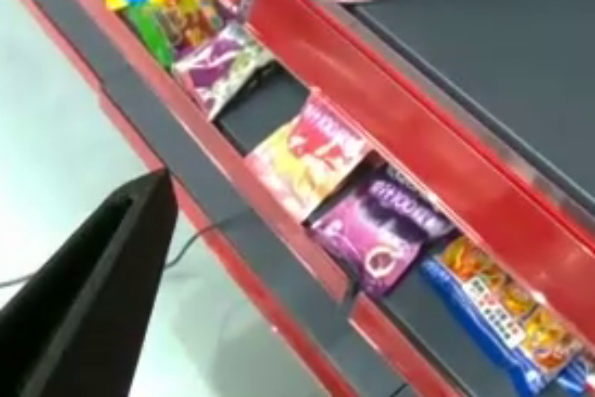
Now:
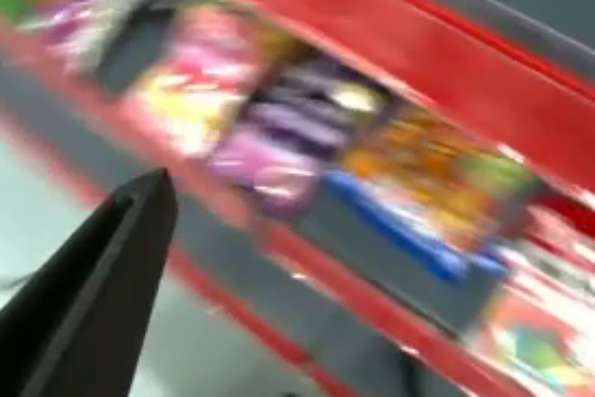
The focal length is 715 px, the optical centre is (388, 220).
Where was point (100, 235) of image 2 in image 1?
on the gripper
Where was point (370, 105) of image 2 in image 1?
hidden
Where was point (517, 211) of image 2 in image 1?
out of view
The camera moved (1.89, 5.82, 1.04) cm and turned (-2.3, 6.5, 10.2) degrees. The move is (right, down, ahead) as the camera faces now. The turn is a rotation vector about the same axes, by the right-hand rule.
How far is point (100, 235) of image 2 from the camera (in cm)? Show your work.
Match in image 1: it moves with the camera, so can't triangulate
Depth by eye ≈ 10.5 cm
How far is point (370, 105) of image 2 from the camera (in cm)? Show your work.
Match in image 1: hidden, so can't triangulate
Depth by eye ≈ 70.9 cm
